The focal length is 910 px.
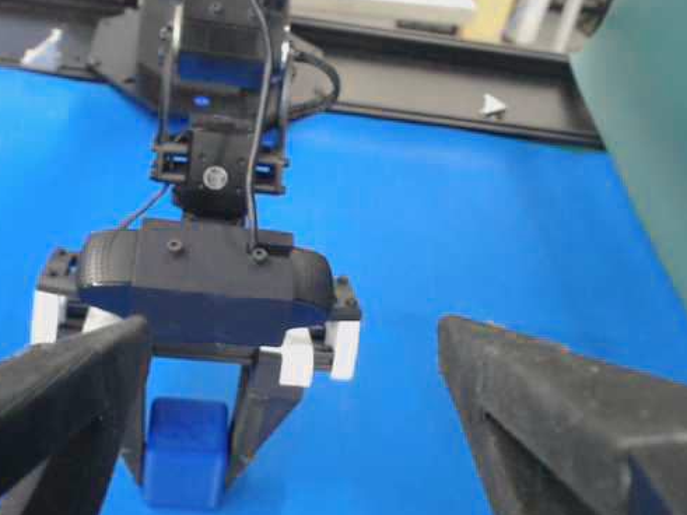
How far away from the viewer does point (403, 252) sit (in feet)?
2.119

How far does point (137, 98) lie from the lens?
70.2 cm

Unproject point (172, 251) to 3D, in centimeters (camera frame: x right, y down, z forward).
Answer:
(-5.6, -0.2, 29.8)

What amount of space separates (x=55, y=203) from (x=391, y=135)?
0.930ft

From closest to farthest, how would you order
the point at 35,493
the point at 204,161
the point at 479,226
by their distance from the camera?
1. the point at 35,493
2. the point at 204,161
3. the point at 479,226

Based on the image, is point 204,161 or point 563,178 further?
point 563,178

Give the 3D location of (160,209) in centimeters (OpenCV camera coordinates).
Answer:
(-12.7, -3.4, 63.0)

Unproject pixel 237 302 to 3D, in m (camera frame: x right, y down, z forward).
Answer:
(-0.035, 0.015, 0.300)

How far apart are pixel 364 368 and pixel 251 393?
192mm

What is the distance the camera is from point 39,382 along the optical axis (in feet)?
0.335

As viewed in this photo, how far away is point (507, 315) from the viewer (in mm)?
619

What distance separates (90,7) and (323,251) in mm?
386

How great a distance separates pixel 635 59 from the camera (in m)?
0.823

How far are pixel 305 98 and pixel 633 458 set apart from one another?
0.684 meters

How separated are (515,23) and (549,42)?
10.4 centimetres

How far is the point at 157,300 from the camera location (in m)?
0.296

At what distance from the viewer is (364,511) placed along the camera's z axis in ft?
1.548

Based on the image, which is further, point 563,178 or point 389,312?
point 563,178

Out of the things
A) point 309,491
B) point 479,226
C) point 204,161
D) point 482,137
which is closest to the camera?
point 204,161

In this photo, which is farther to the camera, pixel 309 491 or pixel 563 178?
pixel 563 178

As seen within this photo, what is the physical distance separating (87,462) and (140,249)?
17.5 cm

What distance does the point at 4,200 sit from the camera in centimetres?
59.8

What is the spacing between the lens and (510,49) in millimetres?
912
